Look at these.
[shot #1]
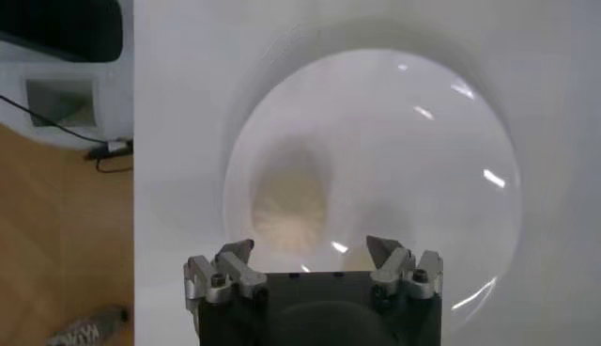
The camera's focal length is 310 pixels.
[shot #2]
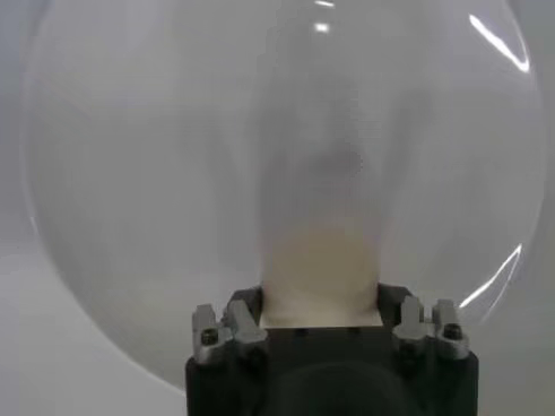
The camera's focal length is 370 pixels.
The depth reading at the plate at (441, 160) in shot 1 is 13.5 inches.
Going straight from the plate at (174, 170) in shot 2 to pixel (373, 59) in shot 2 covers 5.8 inches.
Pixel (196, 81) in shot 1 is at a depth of 13.3 inches.
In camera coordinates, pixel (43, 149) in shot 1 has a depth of 40.6 inches.
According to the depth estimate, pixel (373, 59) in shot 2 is 9.6 inches from the camera.
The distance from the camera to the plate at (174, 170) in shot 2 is 9.1 inches.
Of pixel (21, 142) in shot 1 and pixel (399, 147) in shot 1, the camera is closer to pixel (399, 147) in shot 1.
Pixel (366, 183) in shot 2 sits 9.8 inches from the camera.
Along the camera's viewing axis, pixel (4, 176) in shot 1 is 40.4 inches out.
